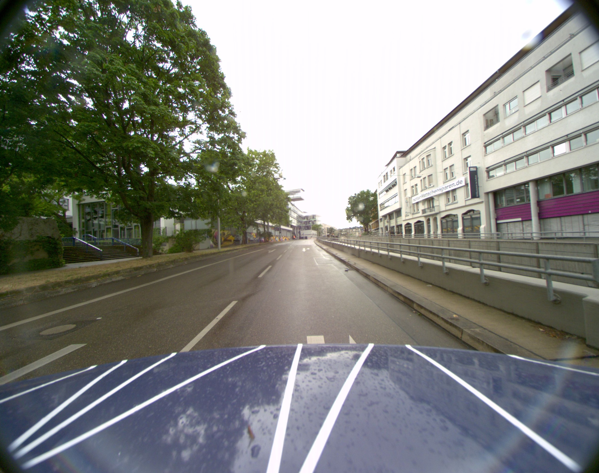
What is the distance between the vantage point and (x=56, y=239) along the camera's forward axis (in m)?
14.8

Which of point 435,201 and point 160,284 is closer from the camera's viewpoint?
point 160,284

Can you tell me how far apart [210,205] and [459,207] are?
1273 inches

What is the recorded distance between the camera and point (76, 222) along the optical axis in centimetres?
3517

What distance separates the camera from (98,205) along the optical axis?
34.6 metres

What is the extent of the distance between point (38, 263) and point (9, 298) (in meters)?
11.9

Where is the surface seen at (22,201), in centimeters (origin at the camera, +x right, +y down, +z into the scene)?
(-1054, -142, 798)

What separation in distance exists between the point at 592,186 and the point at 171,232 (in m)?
46.5

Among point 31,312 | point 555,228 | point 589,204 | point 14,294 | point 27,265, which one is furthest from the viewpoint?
point 555,228

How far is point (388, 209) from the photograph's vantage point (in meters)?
54.2

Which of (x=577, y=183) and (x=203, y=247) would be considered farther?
(x=203, y=247)

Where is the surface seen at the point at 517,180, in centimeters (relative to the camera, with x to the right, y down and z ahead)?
(2247, -602, 2184)

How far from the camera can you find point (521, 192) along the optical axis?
25.3 metres

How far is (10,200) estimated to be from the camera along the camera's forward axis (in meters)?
7.57

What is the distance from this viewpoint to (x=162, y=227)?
3139 centimetres

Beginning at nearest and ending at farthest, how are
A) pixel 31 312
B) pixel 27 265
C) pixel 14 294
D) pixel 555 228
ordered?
pixel 31 312 < pixel 14 294 < pixel 27 265 < pixel 555 228

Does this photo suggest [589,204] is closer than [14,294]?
No

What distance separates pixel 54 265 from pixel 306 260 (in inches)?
680

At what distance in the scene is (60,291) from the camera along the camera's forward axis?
22.9 ft

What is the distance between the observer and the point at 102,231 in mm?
38656

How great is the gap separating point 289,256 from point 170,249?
18.0 metres

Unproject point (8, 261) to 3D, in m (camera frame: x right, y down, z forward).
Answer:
(-17.26, 1.35, 12.42)

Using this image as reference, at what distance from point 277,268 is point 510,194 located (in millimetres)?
30923
